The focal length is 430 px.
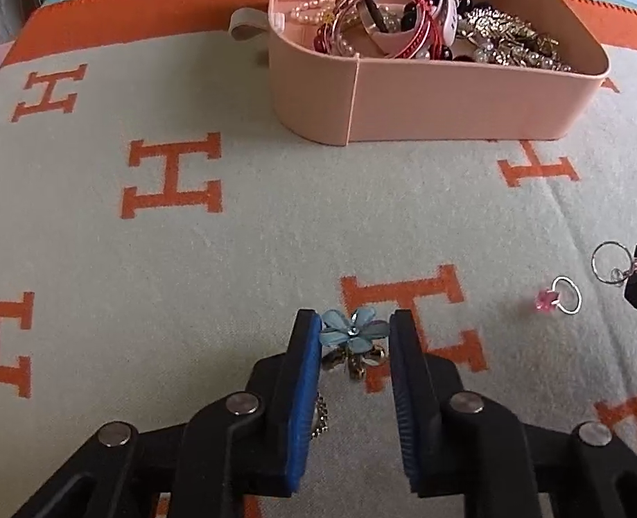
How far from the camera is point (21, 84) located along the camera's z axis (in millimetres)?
207

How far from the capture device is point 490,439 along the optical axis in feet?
0.221

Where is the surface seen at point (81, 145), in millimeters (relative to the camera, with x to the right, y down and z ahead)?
(-121, -53, 185)

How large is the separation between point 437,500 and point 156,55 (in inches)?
10.16

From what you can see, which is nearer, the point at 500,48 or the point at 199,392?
the point at 199,392

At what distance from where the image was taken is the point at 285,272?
0.527 feet

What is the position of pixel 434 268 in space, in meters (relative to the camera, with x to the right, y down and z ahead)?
(0.045, 0.004, 0.163)

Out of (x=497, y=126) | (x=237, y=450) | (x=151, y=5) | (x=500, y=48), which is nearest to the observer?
(x=237, y=450)

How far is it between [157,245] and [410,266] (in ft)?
0.331

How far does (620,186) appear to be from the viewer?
185 mm

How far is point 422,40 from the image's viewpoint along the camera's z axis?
0.183 metres

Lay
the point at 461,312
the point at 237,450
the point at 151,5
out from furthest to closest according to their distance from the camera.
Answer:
the point at 151,5
the point at 461,312
the point at 237,450

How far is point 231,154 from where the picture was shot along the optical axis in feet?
0.606

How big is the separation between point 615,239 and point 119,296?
0.223 m

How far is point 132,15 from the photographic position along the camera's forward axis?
0.237 meters

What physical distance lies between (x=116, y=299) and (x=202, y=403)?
0.173ft

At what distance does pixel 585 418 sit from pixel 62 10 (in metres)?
0.412

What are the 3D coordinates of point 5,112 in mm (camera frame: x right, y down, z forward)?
(-194, -80, 196)

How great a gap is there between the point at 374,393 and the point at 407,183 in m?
0.091

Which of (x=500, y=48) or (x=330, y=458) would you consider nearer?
(x=330, y=458)

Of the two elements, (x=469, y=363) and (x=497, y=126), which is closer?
(x=469, y=363)

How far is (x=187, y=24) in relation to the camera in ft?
0.758

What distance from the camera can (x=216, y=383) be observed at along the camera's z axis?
14.1 cm
